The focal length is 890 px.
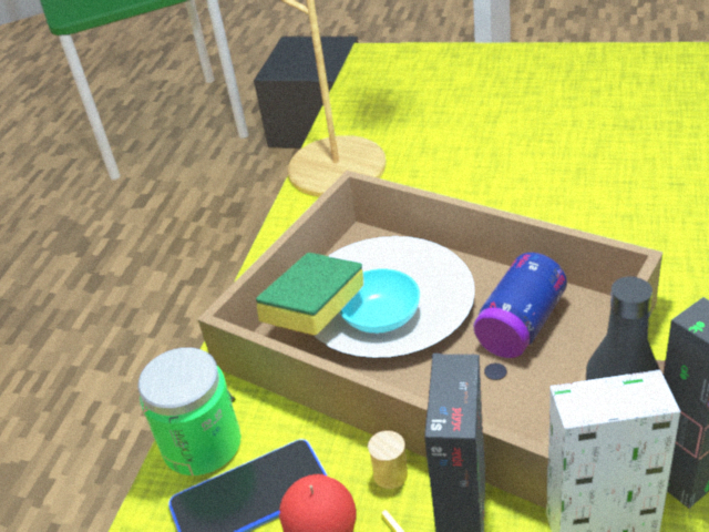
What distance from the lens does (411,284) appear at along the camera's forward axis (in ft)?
3.35

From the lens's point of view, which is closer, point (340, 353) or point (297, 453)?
point (297, 453)

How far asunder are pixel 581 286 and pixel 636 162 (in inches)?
10.41

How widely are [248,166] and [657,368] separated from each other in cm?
181.5

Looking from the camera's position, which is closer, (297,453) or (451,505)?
(451,505)

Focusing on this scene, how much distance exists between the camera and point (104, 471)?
1693 millimetres

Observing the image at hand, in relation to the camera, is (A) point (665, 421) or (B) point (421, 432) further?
(B) point (421, 432)

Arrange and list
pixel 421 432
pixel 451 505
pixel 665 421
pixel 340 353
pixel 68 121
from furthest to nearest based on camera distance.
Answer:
1. pixel 68 121
2. pixel 340 353
3. pixel 421 432
4. pixel 451 505
5. pixel 665 421

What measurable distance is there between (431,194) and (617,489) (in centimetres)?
45.7

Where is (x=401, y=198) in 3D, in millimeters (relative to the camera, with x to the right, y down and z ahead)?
(58, -82, 1100)

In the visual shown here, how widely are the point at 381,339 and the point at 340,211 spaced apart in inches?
8.21

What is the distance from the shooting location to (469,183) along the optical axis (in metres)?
1.21

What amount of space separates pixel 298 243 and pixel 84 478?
34.46 inches

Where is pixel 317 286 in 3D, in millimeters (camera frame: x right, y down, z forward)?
(-40, 22, 967)

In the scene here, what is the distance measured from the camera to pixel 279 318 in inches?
37.36

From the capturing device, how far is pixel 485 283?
105.2 centimetres

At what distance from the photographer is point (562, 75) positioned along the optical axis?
54.89 inches

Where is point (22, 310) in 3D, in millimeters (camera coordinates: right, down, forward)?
(-779, 105, 2085)

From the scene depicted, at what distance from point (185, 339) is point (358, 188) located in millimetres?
930

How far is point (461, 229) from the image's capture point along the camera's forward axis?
1076mm

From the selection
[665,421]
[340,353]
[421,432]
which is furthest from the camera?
[340,353]

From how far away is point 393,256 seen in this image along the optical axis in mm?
1092

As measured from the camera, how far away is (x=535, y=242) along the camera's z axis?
3.358 feet
